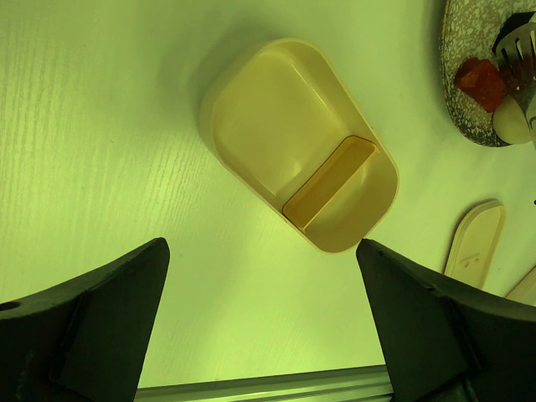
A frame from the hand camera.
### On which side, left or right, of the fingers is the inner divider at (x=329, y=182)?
Right

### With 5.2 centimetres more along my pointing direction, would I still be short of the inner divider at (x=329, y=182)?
Yes

